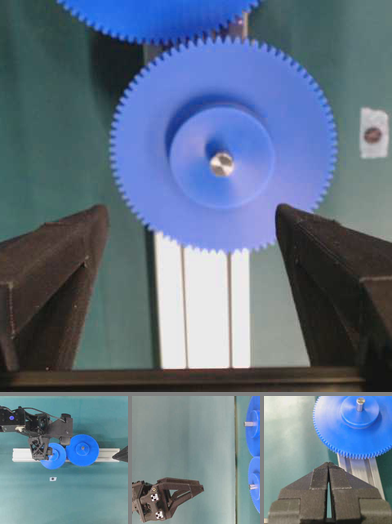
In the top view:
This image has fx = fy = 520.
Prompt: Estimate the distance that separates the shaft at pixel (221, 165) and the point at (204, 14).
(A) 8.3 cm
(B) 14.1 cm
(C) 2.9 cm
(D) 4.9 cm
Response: A

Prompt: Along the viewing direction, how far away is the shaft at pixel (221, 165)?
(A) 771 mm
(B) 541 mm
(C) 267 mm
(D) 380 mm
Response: C

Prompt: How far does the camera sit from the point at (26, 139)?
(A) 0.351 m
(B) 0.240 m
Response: A

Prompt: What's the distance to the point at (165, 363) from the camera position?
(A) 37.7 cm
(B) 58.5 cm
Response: A

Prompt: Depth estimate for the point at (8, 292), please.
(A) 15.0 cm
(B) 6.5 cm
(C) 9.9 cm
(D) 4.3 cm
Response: C

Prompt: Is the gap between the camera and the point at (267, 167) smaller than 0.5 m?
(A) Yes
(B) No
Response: A

